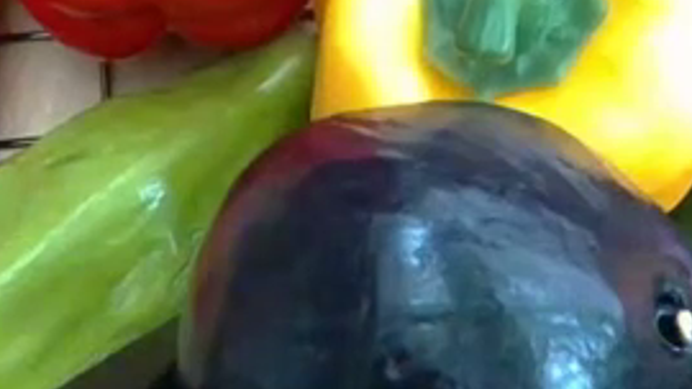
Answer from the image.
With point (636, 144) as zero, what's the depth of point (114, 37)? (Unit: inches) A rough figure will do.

2

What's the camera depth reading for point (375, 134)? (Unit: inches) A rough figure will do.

3

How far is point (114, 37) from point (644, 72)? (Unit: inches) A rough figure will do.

4

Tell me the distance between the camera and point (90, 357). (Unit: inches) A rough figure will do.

5

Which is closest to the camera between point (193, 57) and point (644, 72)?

point (644, 72)

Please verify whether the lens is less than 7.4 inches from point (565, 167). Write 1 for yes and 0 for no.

1

